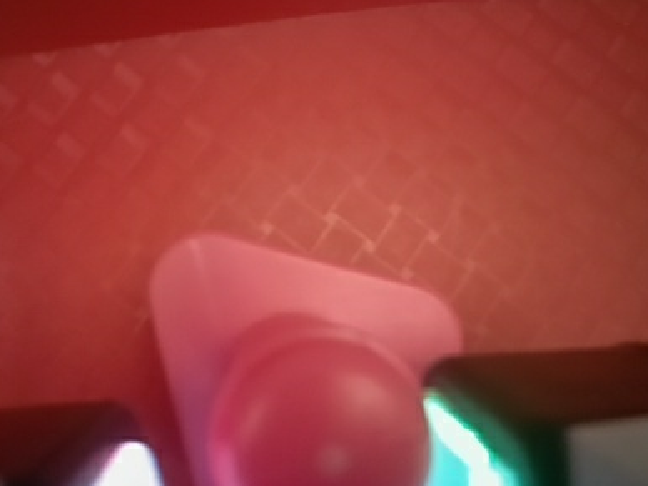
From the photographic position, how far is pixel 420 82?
0.335 feet

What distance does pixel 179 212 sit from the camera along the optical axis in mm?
95

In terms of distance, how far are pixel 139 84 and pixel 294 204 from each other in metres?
0.04

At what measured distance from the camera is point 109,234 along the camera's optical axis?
0.09 metres

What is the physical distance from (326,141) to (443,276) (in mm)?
32

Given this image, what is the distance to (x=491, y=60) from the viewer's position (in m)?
0.10

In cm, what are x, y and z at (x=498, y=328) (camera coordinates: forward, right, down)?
(10.1, 3.2, 1.5)

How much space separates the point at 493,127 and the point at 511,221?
0.02 metres

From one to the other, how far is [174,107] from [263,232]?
27 millimetres

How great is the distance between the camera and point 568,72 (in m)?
0.11

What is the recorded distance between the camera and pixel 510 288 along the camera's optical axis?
0.10m

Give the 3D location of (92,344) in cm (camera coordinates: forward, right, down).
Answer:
(9.1, -4.0, 1.8)

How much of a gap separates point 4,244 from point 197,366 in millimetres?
41

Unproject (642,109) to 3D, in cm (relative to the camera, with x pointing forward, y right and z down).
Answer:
(10.8, 6.2, -2.6)

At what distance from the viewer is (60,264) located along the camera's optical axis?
9.2 cm

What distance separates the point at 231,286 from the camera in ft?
0.27

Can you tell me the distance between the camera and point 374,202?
0.10 meters

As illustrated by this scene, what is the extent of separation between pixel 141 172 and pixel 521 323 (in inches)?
2.89
